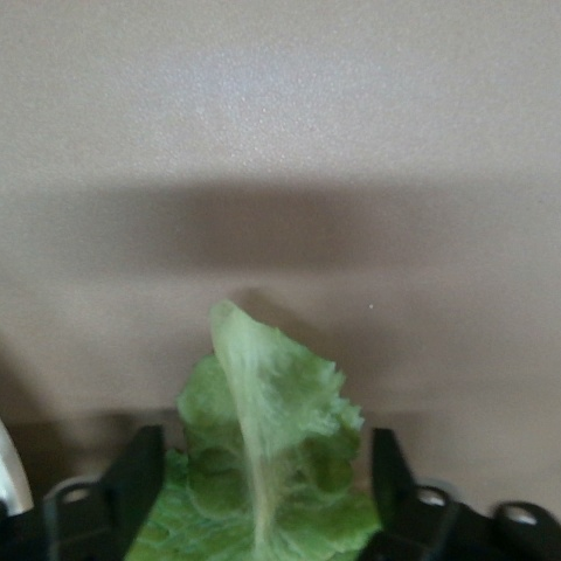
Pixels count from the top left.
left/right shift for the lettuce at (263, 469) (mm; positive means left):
1
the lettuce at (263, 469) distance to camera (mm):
140
